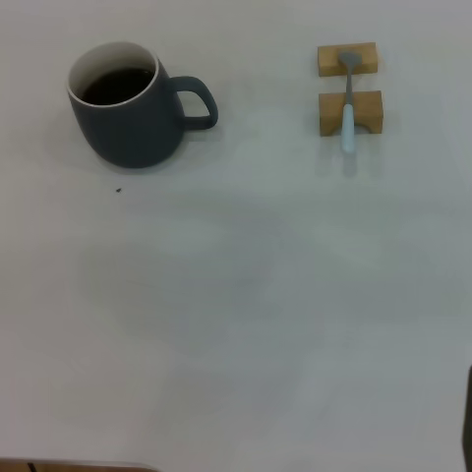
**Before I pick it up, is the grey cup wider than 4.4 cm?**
yes

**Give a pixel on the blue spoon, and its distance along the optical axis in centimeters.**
(346, 102), 56.9 cm

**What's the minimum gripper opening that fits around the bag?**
can't see any bag

